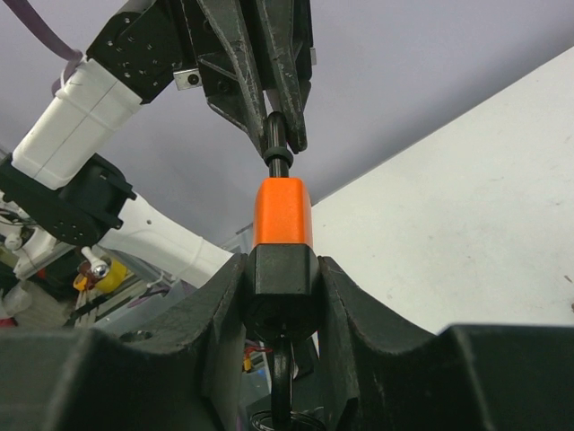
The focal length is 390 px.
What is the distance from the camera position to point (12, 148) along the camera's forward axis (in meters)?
0.654

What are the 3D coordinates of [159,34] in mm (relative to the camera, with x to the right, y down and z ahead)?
(-89, -126, 271)

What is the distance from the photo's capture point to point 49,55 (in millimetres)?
583

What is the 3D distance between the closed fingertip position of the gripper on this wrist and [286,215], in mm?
35

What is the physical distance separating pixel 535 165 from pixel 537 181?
3.4cm

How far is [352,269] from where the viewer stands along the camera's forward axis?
0.669 meters

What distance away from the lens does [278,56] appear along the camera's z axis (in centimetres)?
15.4

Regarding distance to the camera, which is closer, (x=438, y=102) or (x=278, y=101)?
(x=278, y=101)

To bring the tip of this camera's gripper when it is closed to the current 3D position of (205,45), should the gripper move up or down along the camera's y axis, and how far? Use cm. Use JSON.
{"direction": "up", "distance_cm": 10.2}

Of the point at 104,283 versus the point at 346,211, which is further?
the point at 104,283

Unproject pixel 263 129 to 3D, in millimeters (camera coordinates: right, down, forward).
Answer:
(-9, -34, 153)

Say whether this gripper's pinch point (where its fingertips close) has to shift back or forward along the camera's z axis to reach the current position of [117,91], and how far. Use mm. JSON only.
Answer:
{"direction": "forward", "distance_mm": 169}

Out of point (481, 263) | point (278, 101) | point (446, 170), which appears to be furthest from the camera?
point (446, 170)

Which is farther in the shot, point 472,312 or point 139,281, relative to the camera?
point 139,281

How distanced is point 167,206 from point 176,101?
0.745ft

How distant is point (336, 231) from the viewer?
74.7cm

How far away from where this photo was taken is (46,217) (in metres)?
0.431

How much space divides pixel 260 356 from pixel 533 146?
0.571m

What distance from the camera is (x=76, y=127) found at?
0.356 m

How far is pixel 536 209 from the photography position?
0.564m

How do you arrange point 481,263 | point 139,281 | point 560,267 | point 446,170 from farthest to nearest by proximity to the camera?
point 139,281
point 446,170
point 481,263
point 560,267

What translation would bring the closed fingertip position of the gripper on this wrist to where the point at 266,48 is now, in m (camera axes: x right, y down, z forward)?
(-0.006, -0.086, 0.009)

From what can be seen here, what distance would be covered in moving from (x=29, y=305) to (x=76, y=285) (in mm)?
1586

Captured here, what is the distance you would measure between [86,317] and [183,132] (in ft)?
1.925

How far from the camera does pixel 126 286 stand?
97.5cm

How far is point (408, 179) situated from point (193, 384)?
28.69 inches

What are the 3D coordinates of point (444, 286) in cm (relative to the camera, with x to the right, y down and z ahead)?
(22.9, 10.3, 56.2)
